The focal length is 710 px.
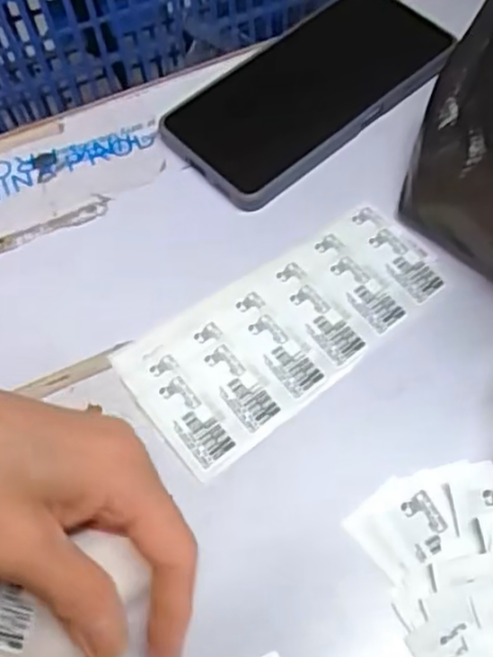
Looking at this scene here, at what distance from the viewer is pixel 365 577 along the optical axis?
11.24 inches

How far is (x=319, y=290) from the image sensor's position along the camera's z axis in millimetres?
345

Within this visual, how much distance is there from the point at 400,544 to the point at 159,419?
116 millimetres

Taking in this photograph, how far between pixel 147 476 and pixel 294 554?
0.276 ft

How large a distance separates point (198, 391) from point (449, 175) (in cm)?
15.1

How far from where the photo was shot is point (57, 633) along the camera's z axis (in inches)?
10.27

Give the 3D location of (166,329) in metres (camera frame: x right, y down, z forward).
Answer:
(-0.038, 0.001, 0.343)

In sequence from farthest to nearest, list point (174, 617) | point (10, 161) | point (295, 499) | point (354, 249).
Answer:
point (10, 161) > point (354, 249) > point (295, 499) > point (174, 617)

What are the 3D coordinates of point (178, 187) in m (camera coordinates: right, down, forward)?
(-0.036, -0.077, 0.390)

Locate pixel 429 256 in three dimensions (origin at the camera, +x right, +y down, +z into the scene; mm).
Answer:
(91, -36, 350)

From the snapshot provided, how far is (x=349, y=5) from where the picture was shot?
419mm

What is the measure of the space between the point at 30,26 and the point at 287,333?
0.886 m

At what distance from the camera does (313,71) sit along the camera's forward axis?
1.353 feet

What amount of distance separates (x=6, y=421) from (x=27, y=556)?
0.043 meters

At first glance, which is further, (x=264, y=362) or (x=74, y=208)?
(x=74, y=208)

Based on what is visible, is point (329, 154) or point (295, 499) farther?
point (329, 154)

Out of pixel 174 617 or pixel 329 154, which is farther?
pixel 329 154

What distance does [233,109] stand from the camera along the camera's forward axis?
1.360 ft

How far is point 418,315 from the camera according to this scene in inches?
13.26

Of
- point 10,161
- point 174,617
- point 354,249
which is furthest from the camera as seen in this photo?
point 10,161

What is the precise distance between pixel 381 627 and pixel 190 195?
238 millimetres

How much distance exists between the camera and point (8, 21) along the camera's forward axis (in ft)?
3.336

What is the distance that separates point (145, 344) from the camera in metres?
0.339
